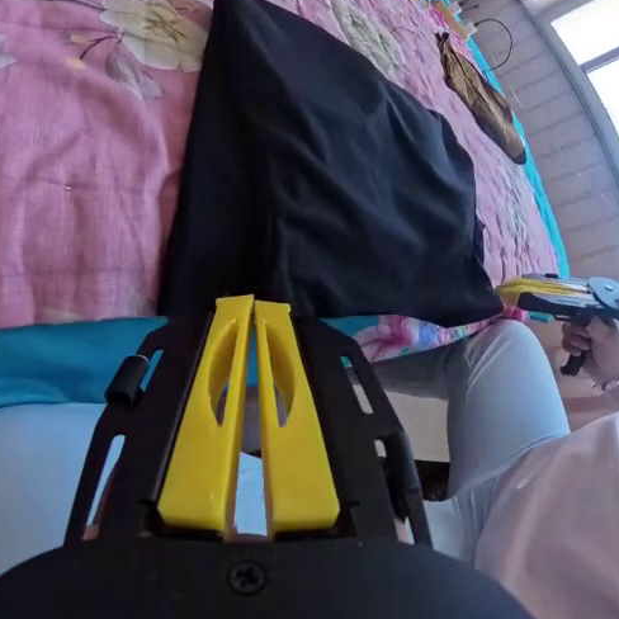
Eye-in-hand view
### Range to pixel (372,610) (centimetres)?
approximately 4.3 centimetres

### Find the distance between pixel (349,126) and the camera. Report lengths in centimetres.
approximately 28.6 centimetres

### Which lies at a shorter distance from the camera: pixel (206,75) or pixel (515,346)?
pixel (206,75)

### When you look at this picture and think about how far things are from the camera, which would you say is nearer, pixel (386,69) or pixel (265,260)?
pixel (265,260)

